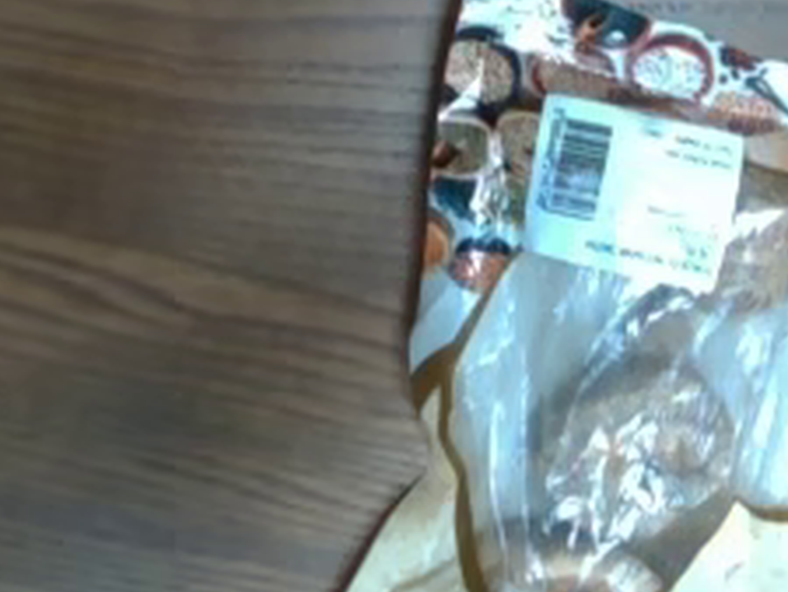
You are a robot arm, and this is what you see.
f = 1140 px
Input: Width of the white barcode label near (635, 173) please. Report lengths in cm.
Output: Around 4.8 cm.
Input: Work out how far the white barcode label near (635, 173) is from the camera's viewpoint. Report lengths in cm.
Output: Around 27.4 cm.
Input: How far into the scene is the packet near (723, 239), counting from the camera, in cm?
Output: Around 27.7 cm.
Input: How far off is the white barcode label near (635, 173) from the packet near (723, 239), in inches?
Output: Around 1.1 in.
